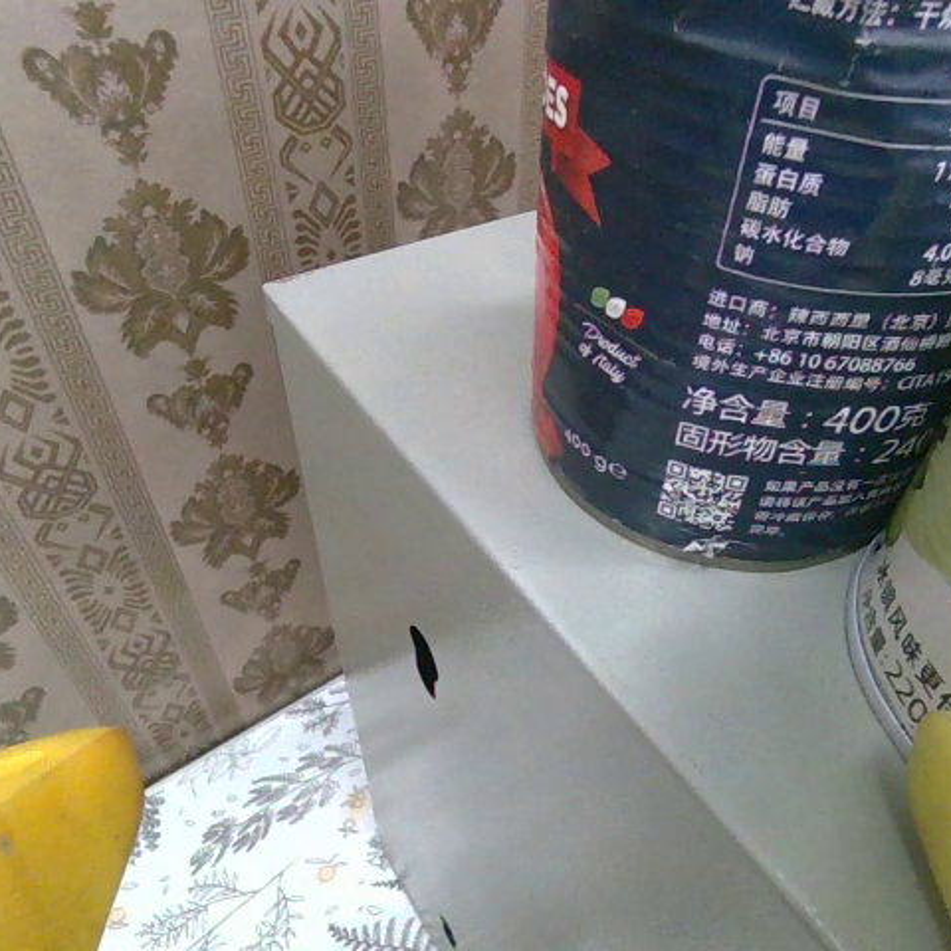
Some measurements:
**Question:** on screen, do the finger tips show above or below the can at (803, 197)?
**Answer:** below

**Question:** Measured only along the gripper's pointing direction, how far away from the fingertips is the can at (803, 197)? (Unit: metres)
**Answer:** 0.020m

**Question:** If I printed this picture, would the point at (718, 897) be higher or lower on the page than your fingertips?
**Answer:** lower

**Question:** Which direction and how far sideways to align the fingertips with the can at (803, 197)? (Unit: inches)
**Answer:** right 1.2in

